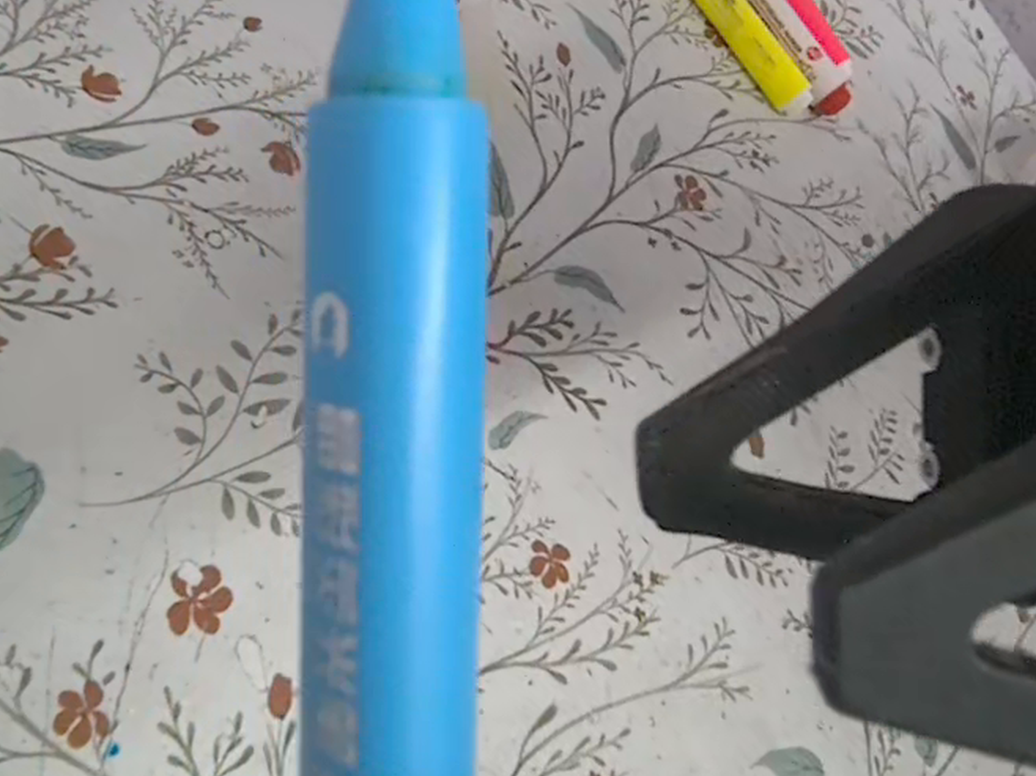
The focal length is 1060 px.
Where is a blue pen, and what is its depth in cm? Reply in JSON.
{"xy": [395, 129], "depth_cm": 8.1}
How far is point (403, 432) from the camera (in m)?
0.083
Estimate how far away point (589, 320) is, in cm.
35.2
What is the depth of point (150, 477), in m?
0.263
